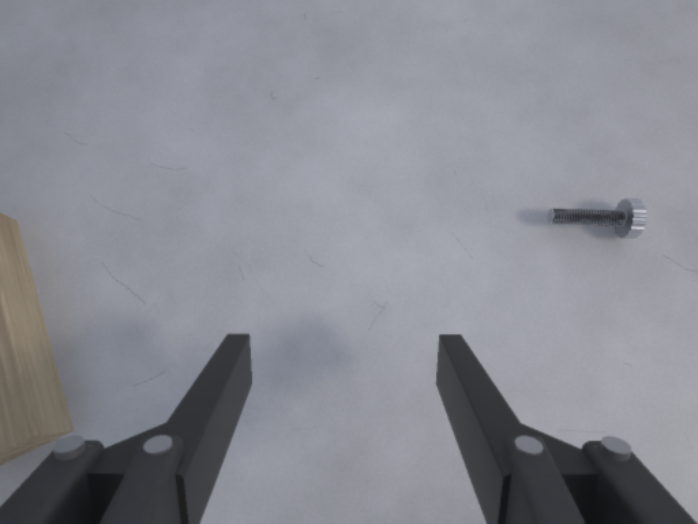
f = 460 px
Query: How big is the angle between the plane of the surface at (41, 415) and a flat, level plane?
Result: 90 degrees.
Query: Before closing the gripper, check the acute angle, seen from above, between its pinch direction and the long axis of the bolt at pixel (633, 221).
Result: 3 degrees.
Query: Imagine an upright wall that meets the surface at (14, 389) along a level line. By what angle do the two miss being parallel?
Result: 90 degrees.
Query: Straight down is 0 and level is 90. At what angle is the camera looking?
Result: 16 degrees.
